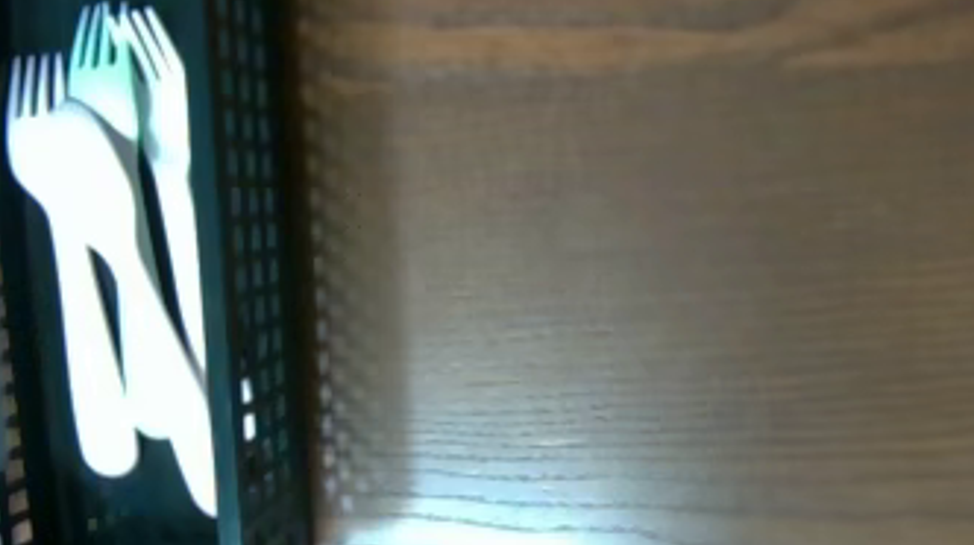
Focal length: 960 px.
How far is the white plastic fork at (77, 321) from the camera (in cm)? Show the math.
Actual span ≈ 15.7 cm
Edge pixels: (24, 61), (109, 477)
Span in the image = √((109 - 24)² + (477 - 61)²) = 425 px
Depth = focal length · actual span / span in the image = 960 · 15.7 / 425 = 35.5 cm
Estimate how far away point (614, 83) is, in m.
0.336
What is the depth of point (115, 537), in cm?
37.2
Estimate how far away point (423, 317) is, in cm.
35.4
